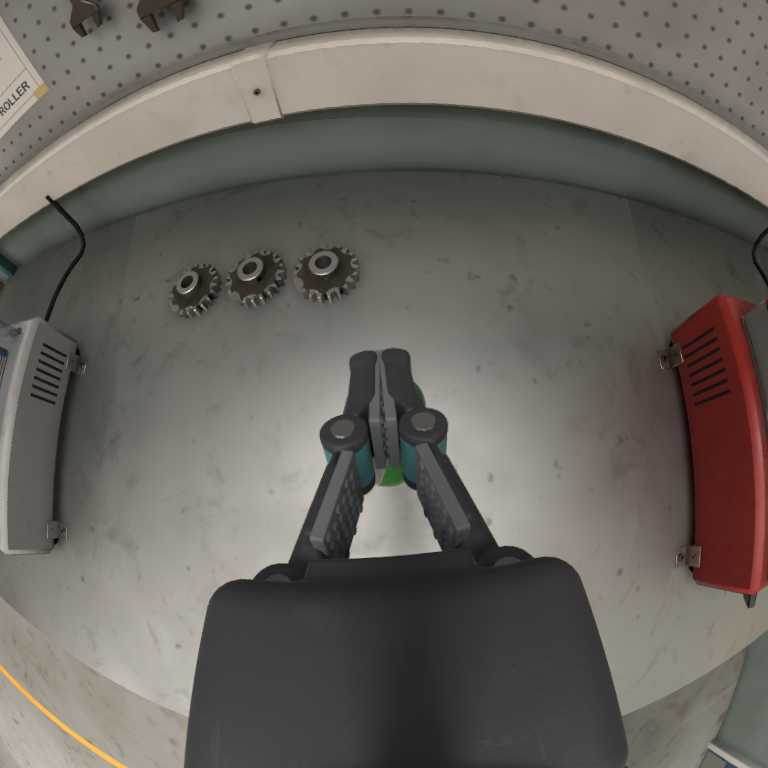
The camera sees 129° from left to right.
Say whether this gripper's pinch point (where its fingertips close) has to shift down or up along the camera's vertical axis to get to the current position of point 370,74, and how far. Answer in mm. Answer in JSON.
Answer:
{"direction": "up", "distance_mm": 296}

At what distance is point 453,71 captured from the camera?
219 millimetres

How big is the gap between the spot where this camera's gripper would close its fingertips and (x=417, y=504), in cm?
17.9

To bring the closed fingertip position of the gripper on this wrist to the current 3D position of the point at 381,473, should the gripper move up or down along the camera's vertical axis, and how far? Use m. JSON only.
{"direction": "down", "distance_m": 0.035}

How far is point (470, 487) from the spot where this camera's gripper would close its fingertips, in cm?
18.7

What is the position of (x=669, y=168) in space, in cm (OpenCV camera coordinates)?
(43.1, -32.5, 30.8)

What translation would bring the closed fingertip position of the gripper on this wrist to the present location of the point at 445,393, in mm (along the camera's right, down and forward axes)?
(57, 5, 173)

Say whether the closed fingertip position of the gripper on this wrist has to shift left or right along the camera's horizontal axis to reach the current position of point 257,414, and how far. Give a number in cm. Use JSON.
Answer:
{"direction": "left", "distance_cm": 12.2}

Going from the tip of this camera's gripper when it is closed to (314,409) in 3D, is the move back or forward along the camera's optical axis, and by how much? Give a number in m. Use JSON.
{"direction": "forward", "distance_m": 0.174}

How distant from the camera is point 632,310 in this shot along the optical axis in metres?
0.327

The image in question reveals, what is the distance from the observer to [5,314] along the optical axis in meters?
0.406

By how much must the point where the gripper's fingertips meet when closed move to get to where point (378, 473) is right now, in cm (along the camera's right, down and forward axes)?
(-0.2, 3.5, 0.7)

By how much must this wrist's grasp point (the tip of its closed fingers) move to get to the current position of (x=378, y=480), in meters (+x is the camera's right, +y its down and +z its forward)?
(-0.002, 0.038, 0.007)

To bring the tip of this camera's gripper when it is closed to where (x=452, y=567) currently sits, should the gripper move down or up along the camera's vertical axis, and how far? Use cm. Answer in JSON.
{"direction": "down", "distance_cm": 3.0}

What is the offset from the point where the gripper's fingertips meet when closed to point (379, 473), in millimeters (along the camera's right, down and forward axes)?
(-1, 35, 7)

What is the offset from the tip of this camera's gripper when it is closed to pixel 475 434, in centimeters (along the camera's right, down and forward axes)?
(8.3, 4.2, 16.0)

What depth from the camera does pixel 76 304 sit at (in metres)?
0.380
